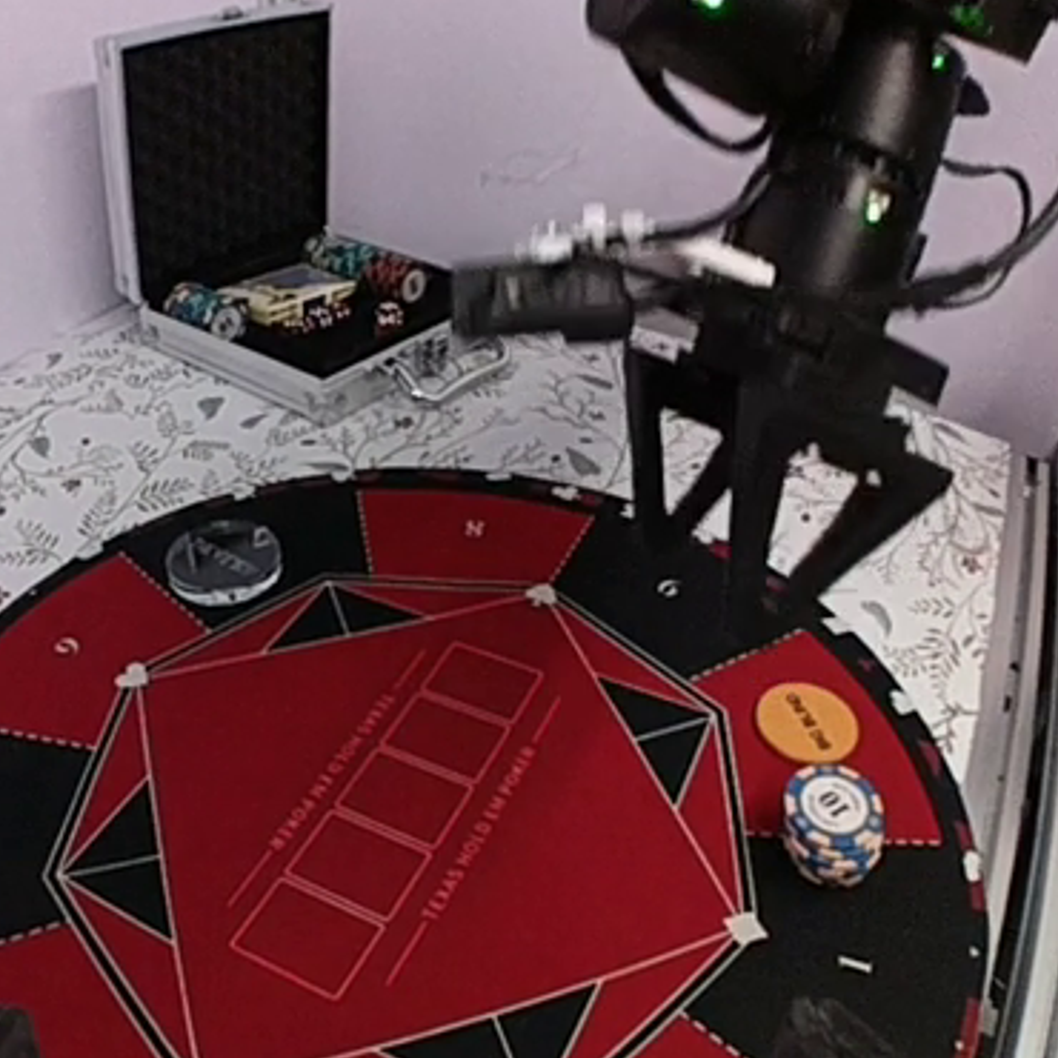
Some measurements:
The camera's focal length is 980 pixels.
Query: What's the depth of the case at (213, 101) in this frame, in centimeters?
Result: about 65.4 cm
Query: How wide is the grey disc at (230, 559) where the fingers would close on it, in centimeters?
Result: about 6.1 cm
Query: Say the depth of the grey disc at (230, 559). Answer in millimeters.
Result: about 501 mm
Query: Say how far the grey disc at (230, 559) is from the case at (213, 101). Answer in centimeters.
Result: about 37.6 cm
